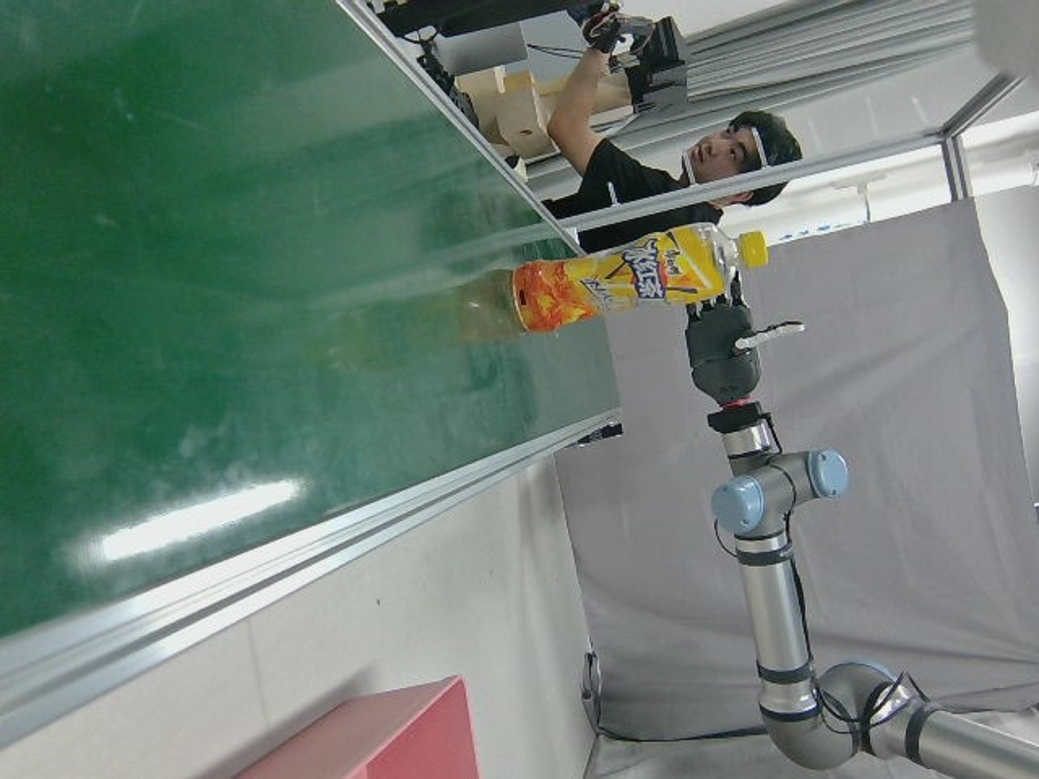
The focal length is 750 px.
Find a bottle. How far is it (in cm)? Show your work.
Position in the image: (679, 266)
Endpoints: (633, 242), (646, 302)
Size in pixels = √((646 - 633)² + (302 - 242)²) = 61 px
Actual size ≈ 5.8 cm
Depth = focal length · actual size / size in pixels = 750 · 5.8 / 61 = 71.3 cm
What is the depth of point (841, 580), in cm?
152.5
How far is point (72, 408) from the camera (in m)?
0.173
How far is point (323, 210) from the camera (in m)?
0.322
